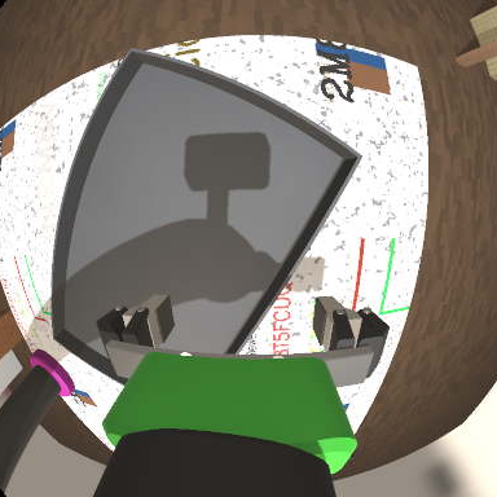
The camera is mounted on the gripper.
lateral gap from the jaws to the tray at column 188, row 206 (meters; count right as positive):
-0.040
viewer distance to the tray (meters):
0.150
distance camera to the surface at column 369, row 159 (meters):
0.149
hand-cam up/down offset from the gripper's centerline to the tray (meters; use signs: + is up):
+0.063
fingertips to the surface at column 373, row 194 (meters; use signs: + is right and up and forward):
(+0.101, +0.074, +0.043)
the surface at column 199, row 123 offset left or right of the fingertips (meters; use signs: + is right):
-0.030
